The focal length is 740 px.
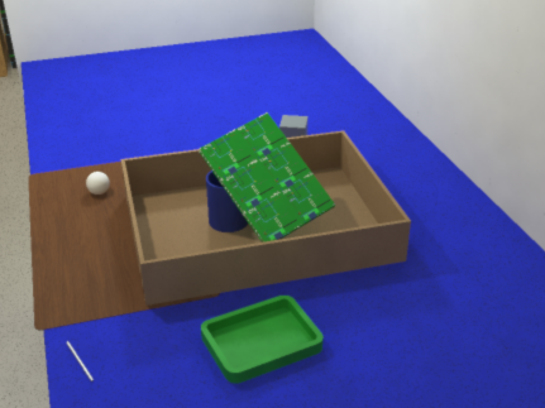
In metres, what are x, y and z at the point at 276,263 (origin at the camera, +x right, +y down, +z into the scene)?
(0.006, 0.087, 1.077)

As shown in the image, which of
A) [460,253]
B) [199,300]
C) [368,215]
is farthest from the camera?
[368,215]

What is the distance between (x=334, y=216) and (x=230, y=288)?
0.251m

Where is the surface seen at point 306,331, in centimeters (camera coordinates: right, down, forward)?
(4.7, 17.4, 100.7)

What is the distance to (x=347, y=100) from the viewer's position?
1.626 metres

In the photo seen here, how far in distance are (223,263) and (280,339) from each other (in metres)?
0.139

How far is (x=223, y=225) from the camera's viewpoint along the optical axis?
1.195 metres

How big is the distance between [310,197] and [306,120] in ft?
1.044

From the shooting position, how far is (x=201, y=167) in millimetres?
1301

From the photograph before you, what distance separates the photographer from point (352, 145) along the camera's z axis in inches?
50.99

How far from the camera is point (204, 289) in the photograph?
1.069 m

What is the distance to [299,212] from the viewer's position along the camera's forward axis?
1.142 metres

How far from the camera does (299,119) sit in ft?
4.723

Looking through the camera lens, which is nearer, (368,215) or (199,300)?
(199,300)

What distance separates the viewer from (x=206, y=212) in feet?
4.102

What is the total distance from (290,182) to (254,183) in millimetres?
56

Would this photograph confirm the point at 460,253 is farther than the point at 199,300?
Yes

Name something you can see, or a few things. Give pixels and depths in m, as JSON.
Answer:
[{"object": "tray", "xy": [261, 339], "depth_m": 0.996}, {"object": "book", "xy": [267, 178], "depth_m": 1.159}]
